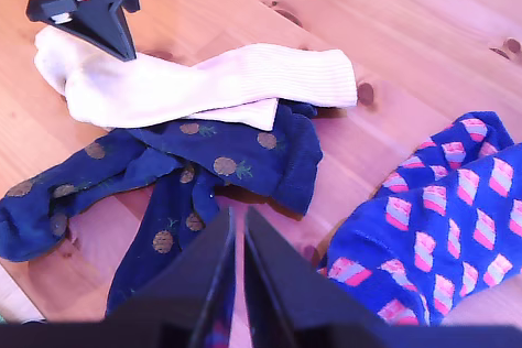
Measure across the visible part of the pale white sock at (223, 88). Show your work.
Actual size ≈ 25.9 cm
Opposite edges: (40, 74), (355, 99)
Apparent size = √((355 − 40)² + (99 − 74)²) = 316 px
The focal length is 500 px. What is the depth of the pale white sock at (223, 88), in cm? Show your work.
Depth = focal length × actual size ÷ apparent size = 500 × 25.9 ÷ 316 = 41.0 cm
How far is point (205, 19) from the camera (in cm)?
47.9
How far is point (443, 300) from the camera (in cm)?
29.8
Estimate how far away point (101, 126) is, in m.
0.377
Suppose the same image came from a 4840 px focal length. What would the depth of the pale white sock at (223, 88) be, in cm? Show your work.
Depth = focal length × actual size ÷ apparent size = 4840 × 25.9 ÷ 316 = 396.7 cm
